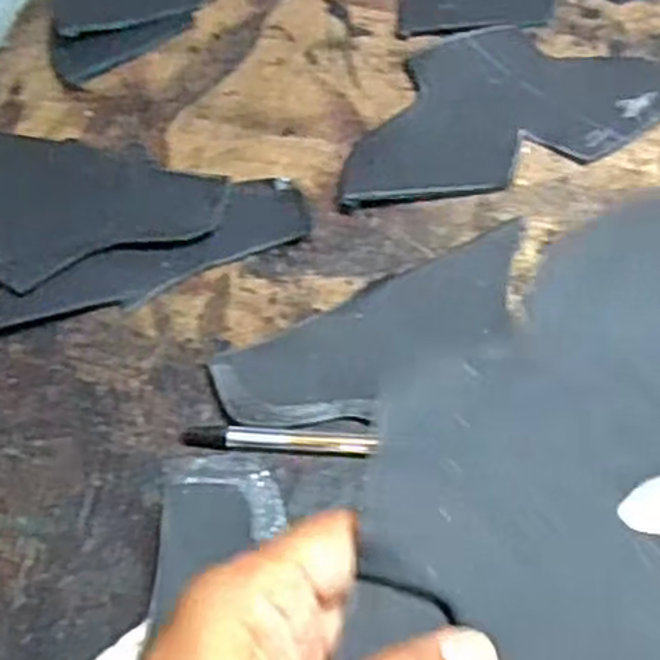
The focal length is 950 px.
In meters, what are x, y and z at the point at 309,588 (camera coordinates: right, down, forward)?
(-0.005, 0.062, 0.230)

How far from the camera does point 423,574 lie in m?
0.242

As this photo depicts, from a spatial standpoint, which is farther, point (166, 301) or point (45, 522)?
point (166, 301)

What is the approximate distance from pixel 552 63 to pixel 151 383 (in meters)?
0.250

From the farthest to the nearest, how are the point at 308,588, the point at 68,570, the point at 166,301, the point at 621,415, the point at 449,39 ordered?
the point at 449,39 > the point at 166,301 > the point at 68,570 > the point at 621,415 > the point at 308,588

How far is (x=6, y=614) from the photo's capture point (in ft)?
1.101

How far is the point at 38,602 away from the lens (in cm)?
33.9

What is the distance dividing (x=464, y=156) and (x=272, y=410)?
156 mm

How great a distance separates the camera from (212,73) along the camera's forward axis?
47.2 centimetres

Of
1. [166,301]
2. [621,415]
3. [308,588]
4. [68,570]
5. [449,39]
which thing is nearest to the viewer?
[308,588]

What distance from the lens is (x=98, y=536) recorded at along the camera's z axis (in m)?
0.349

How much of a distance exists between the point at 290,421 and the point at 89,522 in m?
0.082

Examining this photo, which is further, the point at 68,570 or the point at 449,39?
the point at 449,39

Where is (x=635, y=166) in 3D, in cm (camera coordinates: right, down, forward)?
(14.1, -7.6, 43.1)

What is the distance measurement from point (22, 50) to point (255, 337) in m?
0.219

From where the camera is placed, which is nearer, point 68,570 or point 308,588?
point 308,588

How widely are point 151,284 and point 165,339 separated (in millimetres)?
27

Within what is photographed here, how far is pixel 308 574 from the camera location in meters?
0.233

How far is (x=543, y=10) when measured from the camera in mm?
487

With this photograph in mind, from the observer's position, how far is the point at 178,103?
461 millimetres

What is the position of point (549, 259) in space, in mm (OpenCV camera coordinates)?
(61, -20, 261)

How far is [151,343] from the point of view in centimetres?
39.0
